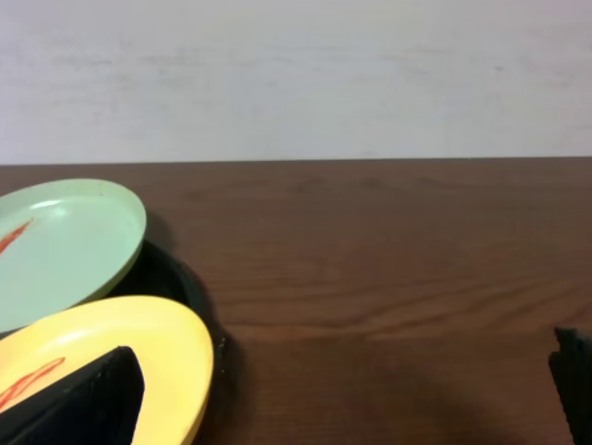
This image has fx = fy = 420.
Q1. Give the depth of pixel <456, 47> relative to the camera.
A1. 541 millimetres

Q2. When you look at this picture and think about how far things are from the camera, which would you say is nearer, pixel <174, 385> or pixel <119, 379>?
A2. pixel <119, 379>

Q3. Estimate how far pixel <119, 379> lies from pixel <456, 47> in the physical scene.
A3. 580 millimetres

